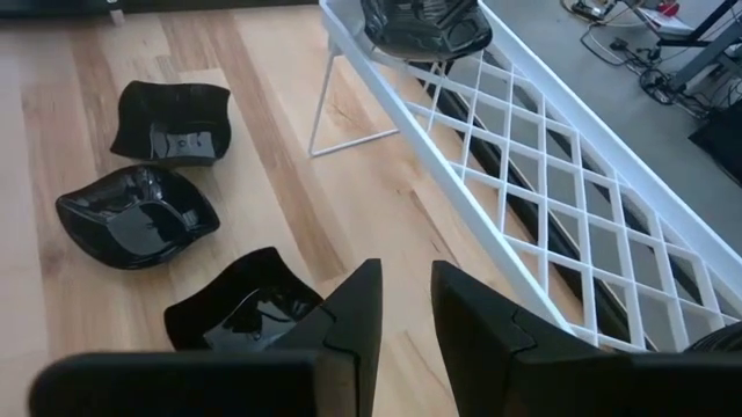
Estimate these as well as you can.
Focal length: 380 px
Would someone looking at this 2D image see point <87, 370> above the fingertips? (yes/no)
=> No.
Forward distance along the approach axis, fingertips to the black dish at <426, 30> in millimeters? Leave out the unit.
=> 152
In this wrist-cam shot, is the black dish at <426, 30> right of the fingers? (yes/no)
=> Yes.
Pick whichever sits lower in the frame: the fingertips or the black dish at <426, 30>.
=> The fingertips.
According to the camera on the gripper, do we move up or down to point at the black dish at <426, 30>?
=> up
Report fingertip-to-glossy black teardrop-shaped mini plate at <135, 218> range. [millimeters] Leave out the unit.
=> 247
